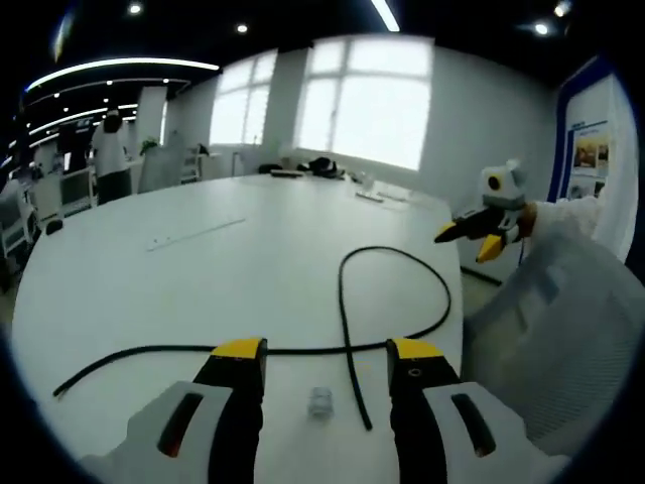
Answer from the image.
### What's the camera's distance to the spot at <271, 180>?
~112.8 cm

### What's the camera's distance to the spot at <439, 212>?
~114.3 cm

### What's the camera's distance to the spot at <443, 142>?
~180.4 cm

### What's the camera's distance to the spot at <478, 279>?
~211.0 cm

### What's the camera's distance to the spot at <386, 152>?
~215.7 cm

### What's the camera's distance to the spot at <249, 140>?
~288.4 cm

